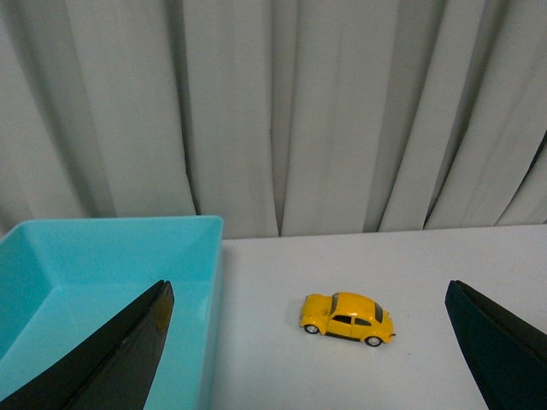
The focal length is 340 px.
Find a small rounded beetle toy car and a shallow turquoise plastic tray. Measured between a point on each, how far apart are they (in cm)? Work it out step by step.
Small rounded beetle toy car: pixel (344, 315), depth ≈ 37.3 cm
Shallow turquoise plastic tray: pixel (71, 272), depth ≈ 44.4 cm
Gap across the image ≈ 34.5 cm
Depth gap = 44.4 − 37.3 = 7.1 cm
Total distance = √(gap across the image² + depth gap²) = √(34.5² + 7.1²) = 35.2 cm
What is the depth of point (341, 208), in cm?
53.1
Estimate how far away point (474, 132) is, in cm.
47.3
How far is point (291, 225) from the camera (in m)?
0.543
